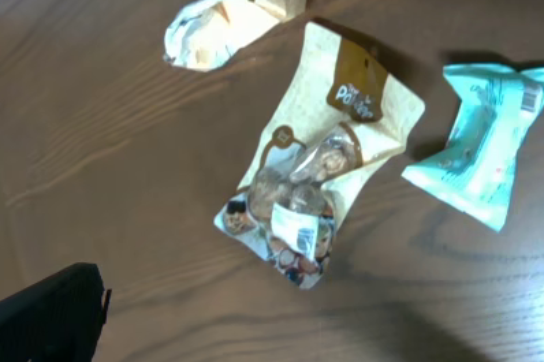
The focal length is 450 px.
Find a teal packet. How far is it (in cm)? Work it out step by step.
Pixel: (466, 175)
Endpoints: (450, 204), (505, 66)
Size in the image = sqrt((505 - 450)**2 + (204 - 66)**2) = 149 px
True size ~ 11.3 cm
Depth = focal length * true size / size in the image = 450 * 11.3 / 149 = 34.1 cm
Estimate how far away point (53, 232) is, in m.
0.61
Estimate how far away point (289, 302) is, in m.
0.45
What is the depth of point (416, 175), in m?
0.35
